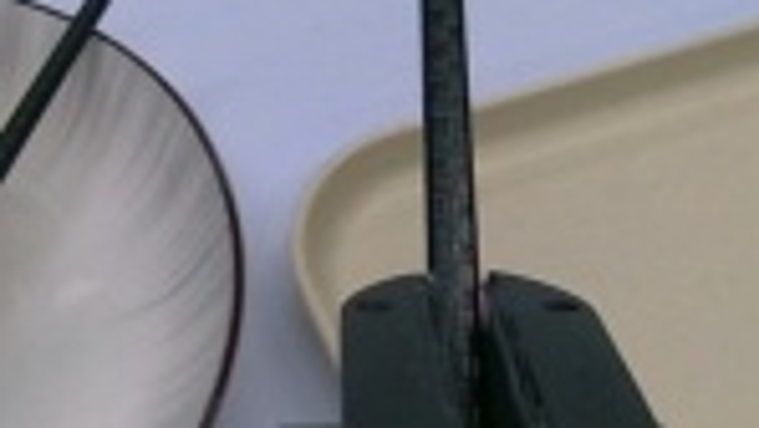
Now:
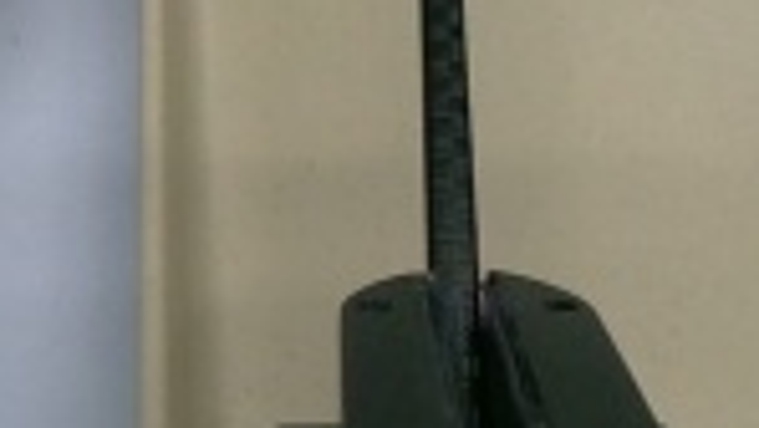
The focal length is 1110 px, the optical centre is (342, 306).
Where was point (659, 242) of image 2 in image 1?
out of view
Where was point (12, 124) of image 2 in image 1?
out of view
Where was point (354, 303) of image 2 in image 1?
on the gripper
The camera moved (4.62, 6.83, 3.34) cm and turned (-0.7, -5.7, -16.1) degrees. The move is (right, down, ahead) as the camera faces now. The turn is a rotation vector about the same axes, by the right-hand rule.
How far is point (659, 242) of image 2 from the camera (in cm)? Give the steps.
Same point in image 1: out of view, so can't triangulate
Depth by eye ≈ 15.3 cm
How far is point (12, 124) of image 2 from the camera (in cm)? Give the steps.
Same point in image 1: out of view, so can't triangulate
Depth by eye ≈ 15.8 cm
